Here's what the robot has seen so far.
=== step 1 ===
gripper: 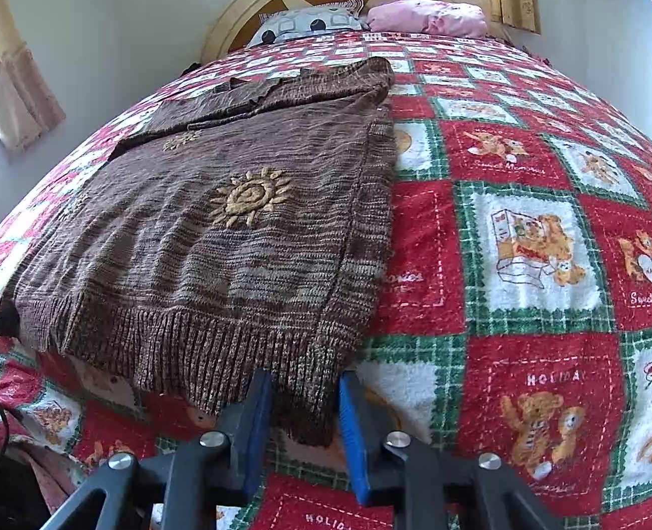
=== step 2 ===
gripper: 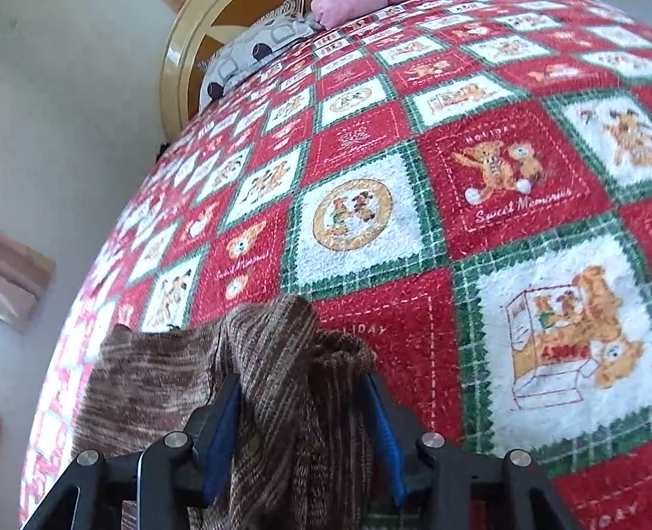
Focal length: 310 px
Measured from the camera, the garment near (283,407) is 0.089 m away.
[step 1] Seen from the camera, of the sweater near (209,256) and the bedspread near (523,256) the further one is the sweater.
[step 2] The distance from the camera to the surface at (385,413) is 0.083 m.
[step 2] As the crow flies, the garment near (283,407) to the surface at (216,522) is 0.053 m.
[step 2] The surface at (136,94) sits 1.307 m from the camera.
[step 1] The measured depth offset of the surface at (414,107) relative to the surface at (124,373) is 0.123 m.
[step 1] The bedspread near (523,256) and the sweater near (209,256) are 0.164 m apart.
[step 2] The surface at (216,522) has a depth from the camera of 0.075 m.
